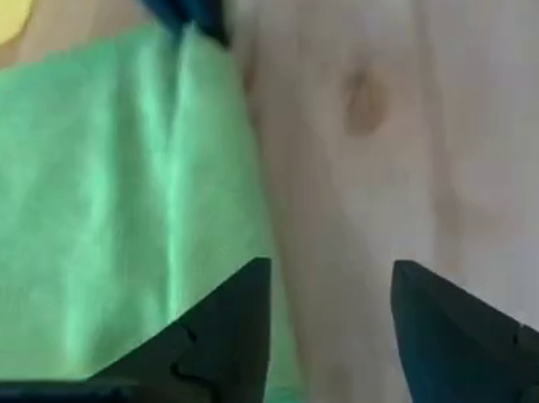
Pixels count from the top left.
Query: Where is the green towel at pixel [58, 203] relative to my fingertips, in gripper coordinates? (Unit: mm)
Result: 122 to the left, 28 down and 124 forward
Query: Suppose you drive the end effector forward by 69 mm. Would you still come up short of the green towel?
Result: yes
